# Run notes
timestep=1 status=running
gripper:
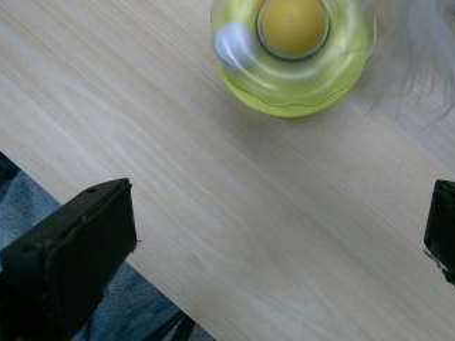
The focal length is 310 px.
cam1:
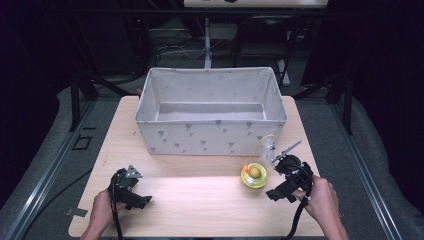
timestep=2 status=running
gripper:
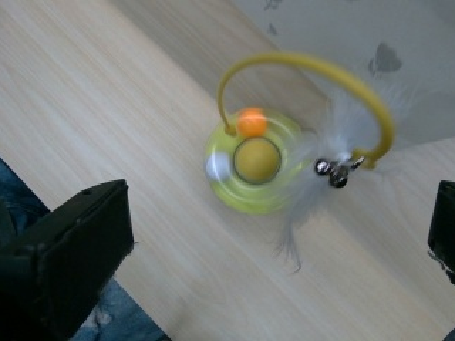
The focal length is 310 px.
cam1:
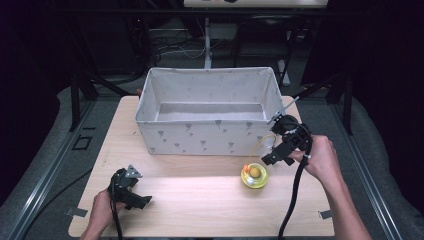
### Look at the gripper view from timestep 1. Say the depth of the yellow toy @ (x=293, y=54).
The camera is 150 mm from the yellow toy @ (x=293, y=54).

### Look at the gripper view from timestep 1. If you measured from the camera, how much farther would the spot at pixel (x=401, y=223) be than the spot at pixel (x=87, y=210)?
Roughly 122 mm farther from the camera.

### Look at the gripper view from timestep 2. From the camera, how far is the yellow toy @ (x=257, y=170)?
The depth is 234 mm.

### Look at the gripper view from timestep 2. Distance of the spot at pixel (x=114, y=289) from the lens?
I'd estimate 313 mm.

